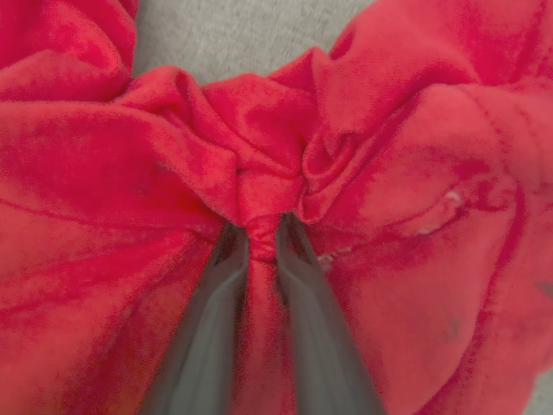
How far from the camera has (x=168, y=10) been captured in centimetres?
12.5

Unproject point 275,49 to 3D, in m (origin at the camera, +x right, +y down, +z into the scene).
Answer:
(-0.001, -0.062, 0.122)

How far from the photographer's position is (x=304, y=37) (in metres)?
0.119

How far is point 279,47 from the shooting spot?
0.399ft

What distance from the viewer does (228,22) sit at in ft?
0.405

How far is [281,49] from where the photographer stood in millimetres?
121

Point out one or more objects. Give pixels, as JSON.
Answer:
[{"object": "garment", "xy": [423, 163]}]

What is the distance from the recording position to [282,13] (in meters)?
0.121

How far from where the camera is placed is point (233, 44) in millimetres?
124

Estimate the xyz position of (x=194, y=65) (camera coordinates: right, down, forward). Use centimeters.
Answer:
(-3.3, -5.7, 12.5)

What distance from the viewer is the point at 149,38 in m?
0.125
